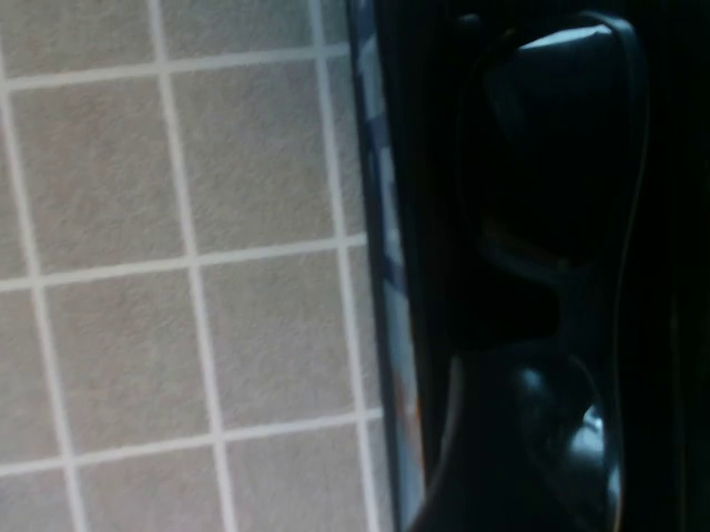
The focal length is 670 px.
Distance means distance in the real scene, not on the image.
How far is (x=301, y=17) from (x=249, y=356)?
0.298 ft

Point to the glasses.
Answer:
(555, 276)

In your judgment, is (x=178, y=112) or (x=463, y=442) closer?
(x=463, y=442)

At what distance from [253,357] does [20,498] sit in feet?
0.244

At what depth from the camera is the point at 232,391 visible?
0.614 feet

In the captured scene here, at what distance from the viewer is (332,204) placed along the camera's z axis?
0.182 meters

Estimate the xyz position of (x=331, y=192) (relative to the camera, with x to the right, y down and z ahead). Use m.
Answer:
(-0.006, -0.024, 0.181)

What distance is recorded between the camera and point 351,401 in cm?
19.0

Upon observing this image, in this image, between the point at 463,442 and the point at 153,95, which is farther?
the point at 153,95

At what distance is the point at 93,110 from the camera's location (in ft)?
0.565

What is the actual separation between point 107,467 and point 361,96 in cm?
12.2

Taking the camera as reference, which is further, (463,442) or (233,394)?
(233,394)

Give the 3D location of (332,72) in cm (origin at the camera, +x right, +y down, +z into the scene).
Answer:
(-0.5, -5.4, 17.6)

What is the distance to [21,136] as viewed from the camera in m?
0.172

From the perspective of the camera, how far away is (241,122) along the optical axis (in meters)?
0.176

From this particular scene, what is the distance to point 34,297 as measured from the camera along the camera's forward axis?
0.585 feet

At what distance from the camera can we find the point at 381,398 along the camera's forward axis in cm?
19.1

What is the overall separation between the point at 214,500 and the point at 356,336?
62 mm
